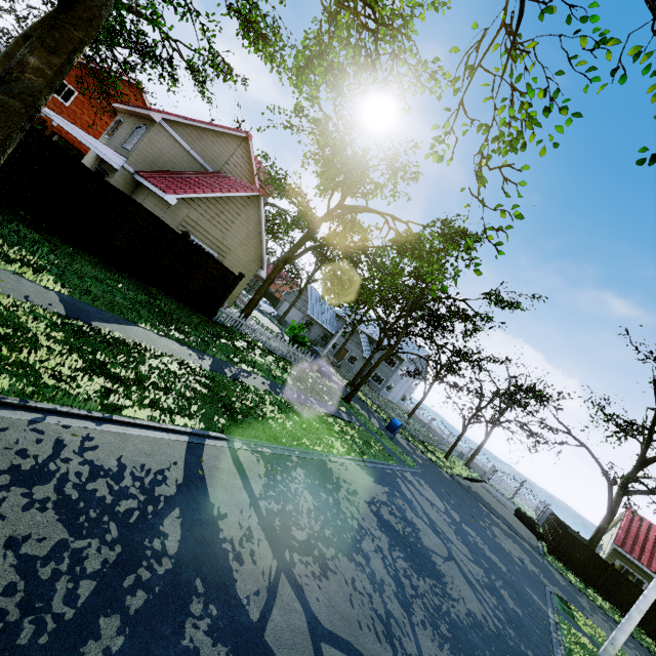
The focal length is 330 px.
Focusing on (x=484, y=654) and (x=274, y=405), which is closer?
(x=484, y=654)

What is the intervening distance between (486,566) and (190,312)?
14007 mm

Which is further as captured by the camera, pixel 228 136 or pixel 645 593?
pixel 228 136

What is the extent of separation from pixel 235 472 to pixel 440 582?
18.3 feet

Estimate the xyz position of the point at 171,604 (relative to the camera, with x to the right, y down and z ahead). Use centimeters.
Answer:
(-150, 265, 315)

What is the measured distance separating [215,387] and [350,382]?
25.4 meters

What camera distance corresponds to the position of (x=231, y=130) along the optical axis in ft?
64.0

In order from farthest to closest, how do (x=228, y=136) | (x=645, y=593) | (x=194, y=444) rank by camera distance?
(x=228, y=136), (x=645, y=593), (x=194, y=444)

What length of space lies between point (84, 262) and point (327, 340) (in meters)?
42.7

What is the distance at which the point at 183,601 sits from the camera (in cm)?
325

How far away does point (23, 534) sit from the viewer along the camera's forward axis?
2834 millimetres

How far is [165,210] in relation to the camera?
49.4ft

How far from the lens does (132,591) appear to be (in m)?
3.02

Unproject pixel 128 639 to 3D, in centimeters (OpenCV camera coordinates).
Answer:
(-163, 254, 268)

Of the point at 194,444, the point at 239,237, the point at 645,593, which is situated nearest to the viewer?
the point at 194,444

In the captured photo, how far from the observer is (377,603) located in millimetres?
5297

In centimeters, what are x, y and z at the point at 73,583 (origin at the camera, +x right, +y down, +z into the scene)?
(-215, 215, 276)

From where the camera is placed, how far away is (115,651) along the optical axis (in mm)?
2557

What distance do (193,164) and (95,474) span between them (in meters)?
19.9

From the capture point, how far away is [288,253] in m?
17.2

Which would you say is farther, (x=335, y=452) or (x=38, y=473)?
(x=335, y=452)

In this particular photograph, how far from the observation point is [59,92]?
97.2 ft

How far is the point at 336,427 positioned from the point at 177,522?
980 cm
